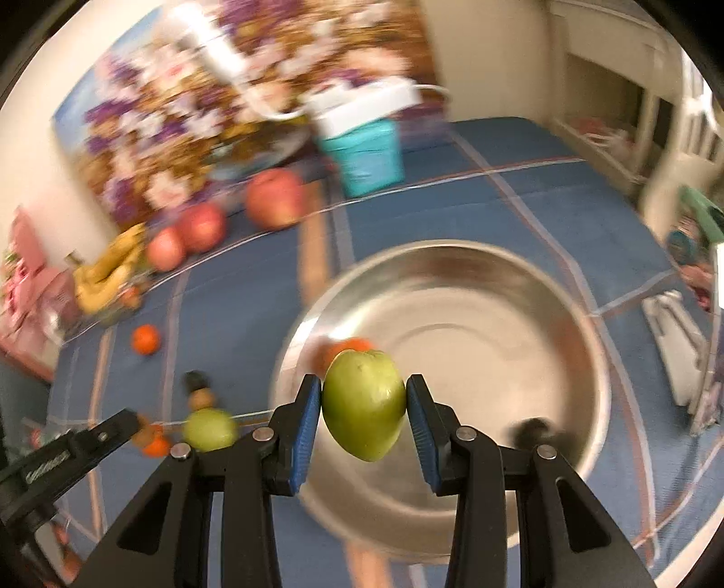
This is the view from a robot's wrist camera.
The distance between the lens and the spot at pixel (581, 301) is 18 cm.
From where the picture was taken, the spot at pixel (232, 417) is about 21 cm away.
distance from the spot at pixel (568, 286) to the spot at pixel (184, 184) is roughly 49 cm
